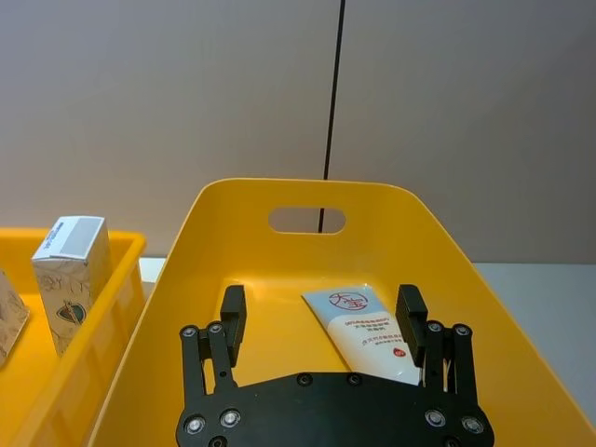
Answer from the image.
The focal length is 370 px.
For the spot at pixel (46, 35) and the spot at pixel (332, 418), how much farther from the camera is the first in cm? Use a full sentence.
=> Seen from the camera, the spot at pixel (46, 35) lies further off than the spot at pixel (332, 418) by about 20.9 cm.
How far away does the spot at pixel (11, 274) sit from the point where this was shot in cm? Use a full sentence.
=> The spot at pixel (11, 274) appears at a camera distance of 34.3 cm.
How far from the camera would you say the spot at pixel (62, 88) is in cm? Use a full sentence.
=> From where the picture was taken, the spot at pixel (62, 88) is about 33.8 cm away.
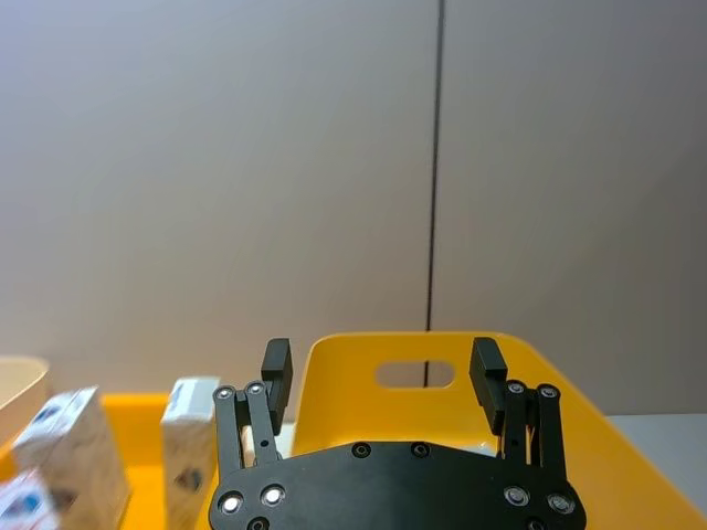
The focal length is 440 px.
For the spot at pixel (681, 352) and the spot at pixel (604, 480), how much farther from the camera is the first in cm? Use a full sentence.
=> Seen from the camera, the spot at pixel (681, 352) lies further off than the spot at pixel (604, 480) by about 19.6 cm.
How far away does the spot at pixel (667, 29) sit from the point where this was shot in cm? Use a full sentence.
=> The spot at pixel (667, 29) appears at a camera distance of 39.6 cm.
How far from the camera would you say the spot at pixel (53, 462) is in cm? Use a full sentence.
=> From where the picture was taken, the spot at pixel (53, 462) is about 28.7 cm away.
